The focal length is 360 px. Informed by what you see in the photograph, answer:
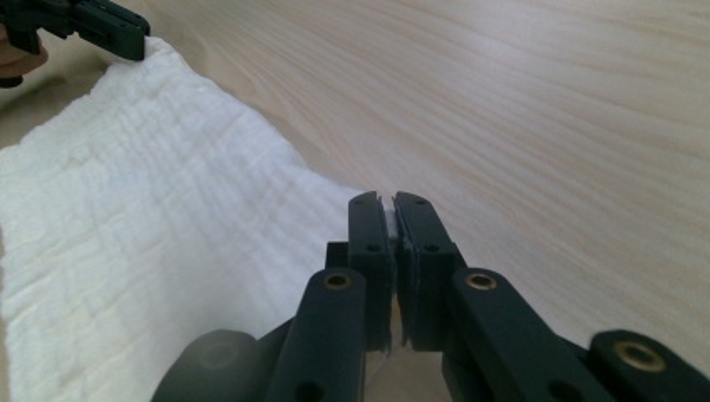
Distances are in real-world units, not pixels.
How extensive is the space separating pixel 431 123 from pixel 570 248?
0.260ft

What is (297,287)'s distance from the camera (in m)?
0.111

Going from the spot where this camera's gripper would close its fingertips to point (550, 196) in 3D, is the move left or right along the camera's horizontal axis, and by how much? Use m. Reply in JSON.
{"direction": "right", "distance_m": 0.063}

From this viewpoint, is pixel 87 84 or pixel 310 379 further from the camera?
pixel 87 84

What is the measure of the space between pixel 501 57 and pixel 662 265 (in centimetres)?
11.8

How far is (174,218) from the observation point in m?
0.164

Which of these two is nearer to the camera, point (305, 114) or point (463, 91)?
point (463, 91)

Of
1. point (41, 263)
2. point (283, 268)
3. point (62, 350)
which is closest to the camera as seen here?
point (283, 268)

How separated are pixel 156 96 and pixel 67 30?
8.3 centimetres

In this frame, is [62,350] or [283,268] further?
[62,350]

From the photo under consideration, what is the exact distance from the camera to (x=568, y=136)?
14.4cm

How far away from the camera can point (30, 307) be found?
0.160 metres

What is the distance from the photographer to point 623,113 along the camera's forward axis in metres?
0.144

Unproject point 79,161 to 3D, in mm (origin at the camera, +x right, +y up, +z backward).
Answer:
(-161, 24, -212)

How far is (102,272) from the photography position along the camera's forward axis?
16.0 cm

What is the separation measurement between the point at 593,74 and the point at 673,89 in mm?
29

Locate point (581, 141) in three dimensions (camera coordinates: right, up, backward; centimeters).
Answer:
(8.9, 2.4, -14.1)

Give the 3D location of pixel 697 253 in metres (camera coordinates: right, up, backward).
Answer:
(0.104, -0.016, -0.109)

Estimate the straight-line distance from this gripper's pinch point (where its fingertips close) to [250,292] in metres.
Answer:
0.047

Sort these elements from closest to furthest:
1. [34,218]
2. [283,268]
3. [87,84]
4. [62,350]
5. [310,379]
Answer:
[310,379]
[283,268]
[62,350]
[34,218]
[87,84]

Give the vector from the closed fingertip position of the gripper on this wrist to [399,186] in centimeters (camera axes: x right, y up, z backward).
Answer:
(1.0, 1.5, -3.9)

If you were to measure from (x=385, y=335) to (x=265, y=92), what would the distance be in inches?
6.95

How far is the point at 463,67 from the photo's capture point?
18.4 centimetres

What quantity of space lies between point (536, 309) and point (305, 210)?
8.3cm

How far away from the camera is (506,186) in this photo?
0.138 m

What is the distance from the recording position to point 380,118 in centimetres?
17.8

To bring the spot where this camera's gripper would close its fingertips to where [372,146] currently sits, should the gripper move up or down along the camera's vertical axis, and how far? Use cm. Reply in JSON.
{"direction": "up", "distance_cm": 3.4}
